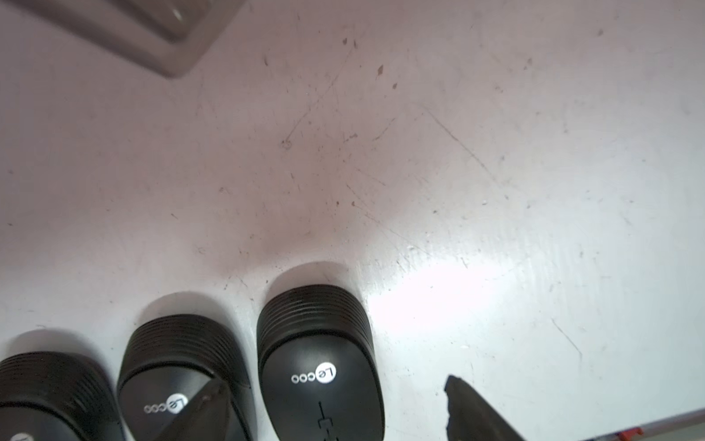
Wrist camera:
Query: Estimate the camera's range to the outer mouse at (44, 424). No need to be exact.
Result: 13 centimetres
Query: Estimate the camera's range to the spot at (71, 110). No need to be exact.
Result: 14 centimetres
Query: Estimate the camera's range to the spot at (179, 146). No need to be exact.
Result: 14 centimetres
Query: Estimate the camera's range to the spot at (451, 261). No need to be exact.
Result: 16 centimetres
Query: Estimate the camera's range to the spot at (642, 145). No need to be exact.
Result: 16 centimetres
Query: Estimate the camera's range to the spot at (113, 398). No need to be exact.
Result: 16 centimetres
